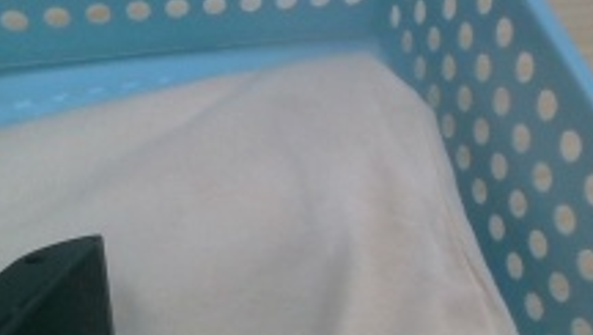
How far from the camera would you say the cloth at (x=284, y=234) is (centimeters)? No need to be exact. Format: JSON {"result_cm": 17}
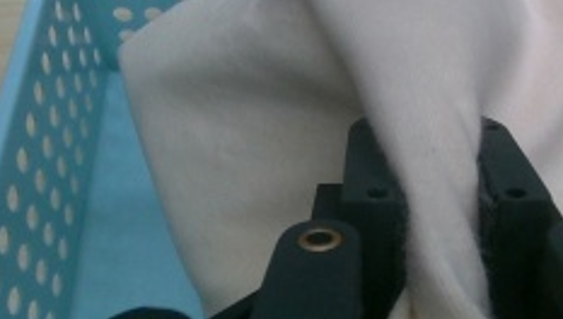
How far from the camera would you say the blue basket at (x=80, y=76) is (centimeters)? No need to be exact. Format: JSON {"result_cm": 27}
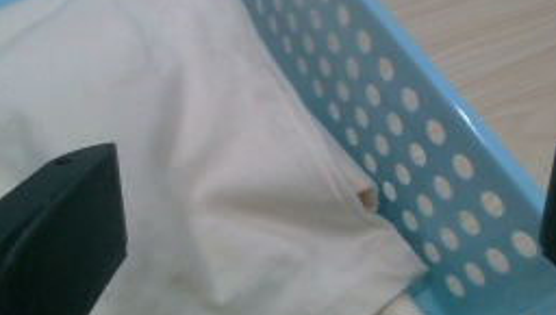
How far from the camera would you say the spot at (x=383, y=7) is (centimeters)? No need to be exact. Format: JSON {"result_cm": 17}
